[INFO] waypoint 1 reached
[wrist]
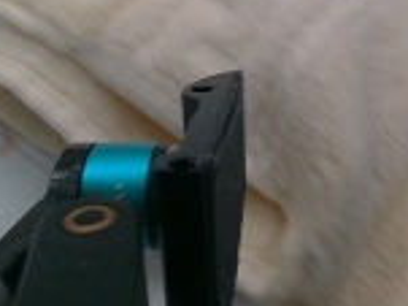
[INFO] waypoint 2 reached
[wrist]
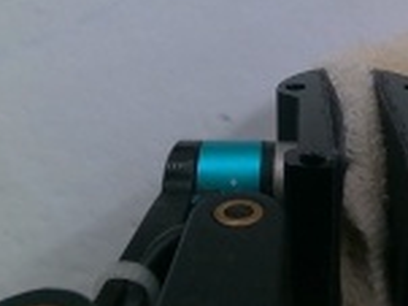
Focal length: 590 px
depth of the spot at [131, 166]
Close to 4.9 in.

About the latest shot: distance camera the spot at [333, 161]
3.1 in or so.

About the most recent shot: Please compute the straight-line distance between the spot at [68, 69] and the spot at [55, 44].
Straight line: 0.3 in.

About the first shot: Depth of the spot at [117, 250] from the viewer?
The spot at [117, 250] sits about 2.6 in away.

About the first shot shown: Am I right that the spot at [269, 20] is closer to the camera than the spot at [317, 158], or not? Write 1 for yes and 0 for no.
0

